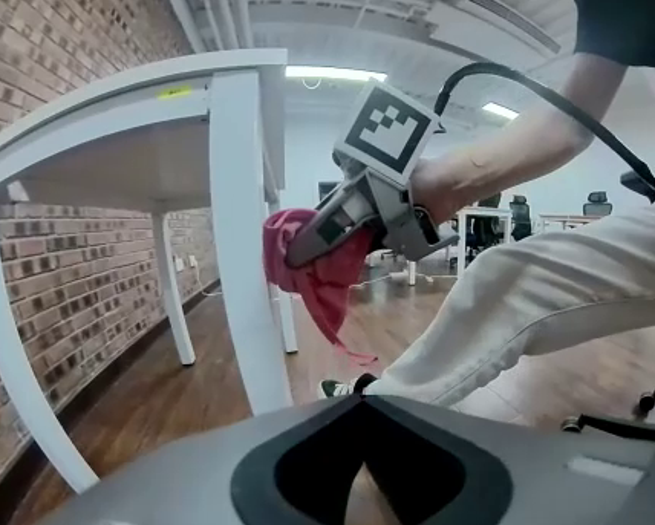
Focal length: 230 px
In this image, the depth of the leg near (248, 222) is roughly 0.23 meters.
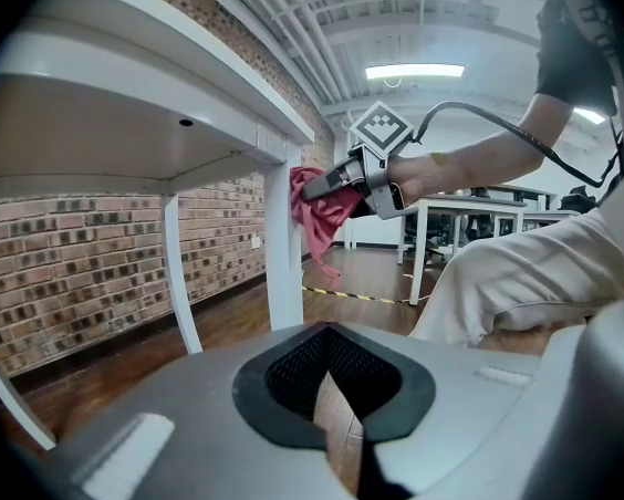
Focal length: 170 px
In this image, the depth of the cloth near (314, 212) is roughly 0.28 meters.
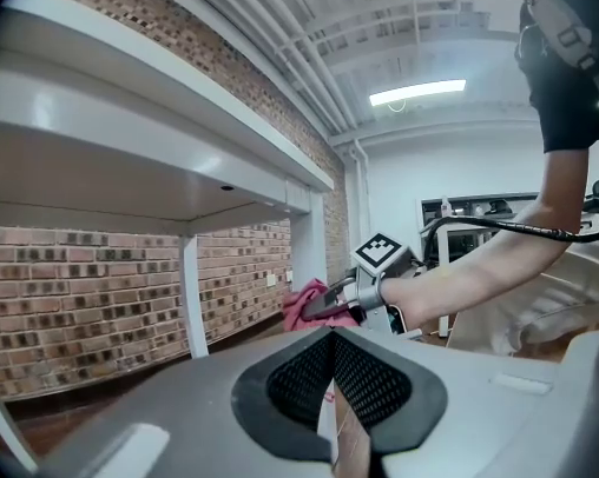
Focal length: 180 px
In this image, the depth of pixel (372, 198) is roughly 3.01 meters.
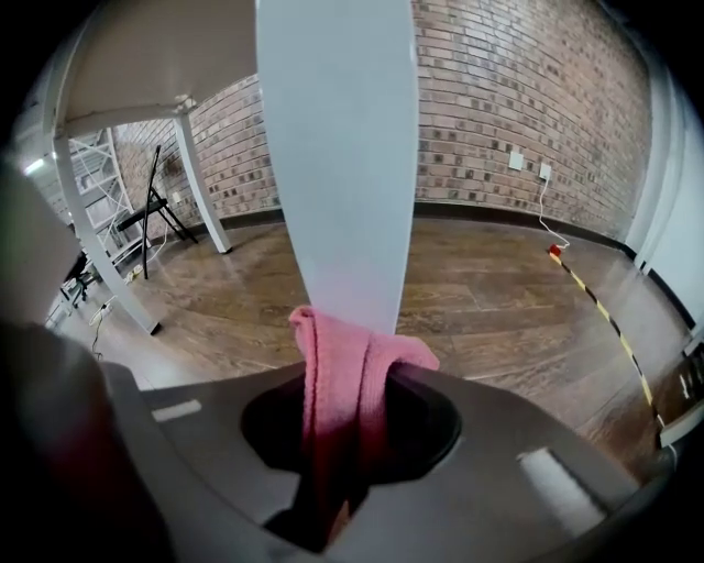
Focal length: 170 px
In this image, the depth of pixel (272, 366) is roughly 0.29 meters.
